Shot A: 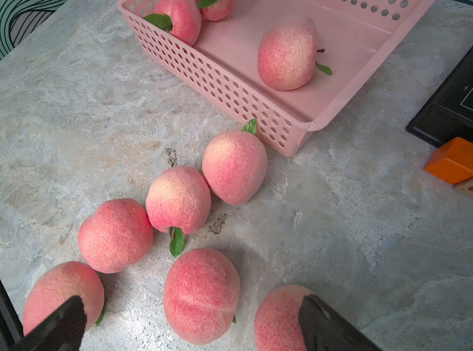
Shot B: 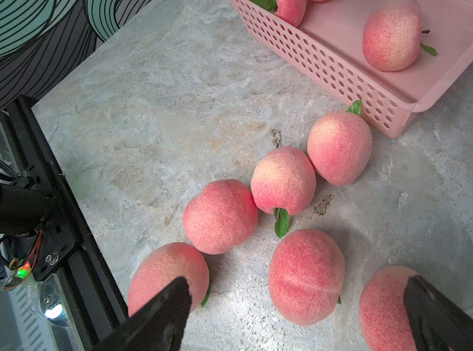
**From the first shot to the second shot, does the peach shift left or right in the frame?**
right

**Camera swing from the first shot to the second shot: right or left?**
left

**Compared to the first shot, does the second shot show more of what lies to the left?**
yes

